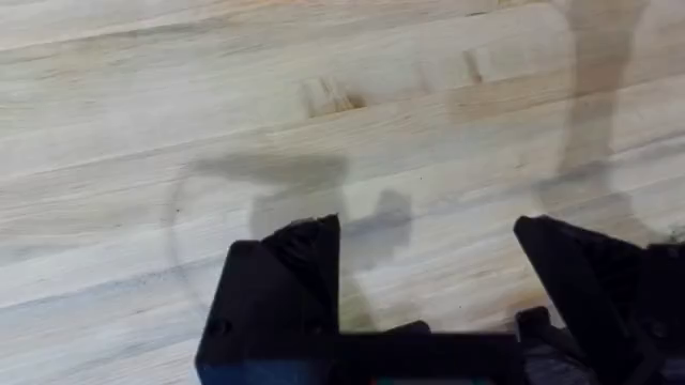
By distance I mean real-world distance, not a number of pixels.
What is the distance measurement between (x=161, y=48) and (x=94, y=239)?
9.17 inches

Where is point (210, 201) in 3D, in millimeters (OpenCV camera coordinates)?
(-155, 6, 467)

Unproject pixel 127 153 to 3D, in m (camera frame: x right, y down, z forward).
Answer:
(-0.244, -0.050, 0.450)

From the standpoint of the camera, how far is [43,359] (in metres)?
0.442

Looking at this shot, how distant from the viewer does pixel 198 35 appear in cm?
45.9

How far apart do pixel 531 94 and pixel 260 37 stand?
1.203ft

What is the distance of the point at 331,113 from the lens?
1.601 ft

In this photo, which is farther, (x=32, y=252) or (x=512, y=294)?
(x=512, y=294)

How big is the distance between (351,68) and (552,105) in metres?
0.286

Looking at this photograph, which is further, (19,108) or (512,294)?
(512,294)

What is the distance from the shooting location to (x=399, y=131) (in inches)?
19.83

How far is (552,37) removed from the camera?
1.757 feet

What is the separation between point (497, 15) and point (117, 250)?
1.847 ft

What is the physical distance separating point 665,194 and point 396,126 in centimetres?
42.1

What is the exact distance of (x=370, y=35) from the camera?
493mm

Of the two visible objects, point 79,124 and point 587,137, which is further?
point 587,137

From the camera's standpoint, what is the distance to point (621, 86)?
1.822ft

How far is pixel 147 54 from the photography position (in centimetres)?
45.1

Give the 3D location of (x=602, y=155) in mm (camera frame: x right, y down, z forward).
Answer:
(373, -58, 554)

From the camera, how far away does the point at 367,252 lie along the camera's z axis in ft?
1.646

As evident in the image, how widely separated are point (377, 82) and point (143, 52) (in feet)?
0.914
